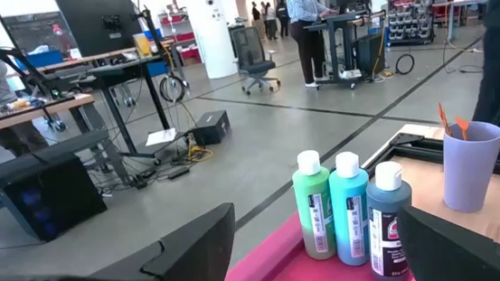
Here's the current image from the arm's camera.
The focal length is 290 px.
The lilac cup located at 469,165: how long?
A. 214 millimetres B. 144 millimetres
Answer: B.
